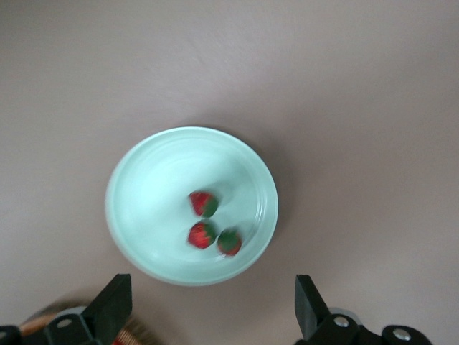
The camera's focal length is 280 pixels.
Operator here: in the gripper camera, should I jog up or down to aim at the pale mint-green plate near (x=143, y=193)? -> Up
does the gripper need to shift left to line up with the pale mint-green plate
Return a boolean. -> True
Question for the scene: gripper goes 10 centimetres ahead in its facing direction — is the pale mint-green plate still beyond it? Return a boolean. -> True
